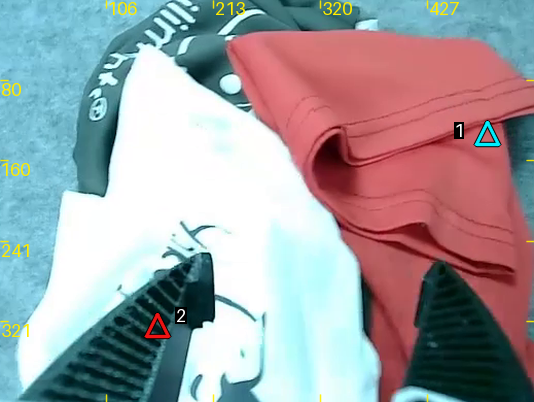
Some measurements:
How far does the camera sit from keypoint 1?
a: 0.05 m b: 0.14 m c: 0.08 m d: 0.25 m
d
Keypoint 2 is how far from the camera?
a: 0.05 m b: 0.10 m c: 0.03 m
b
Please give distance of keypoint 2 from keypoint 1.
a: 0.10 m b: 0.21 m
b
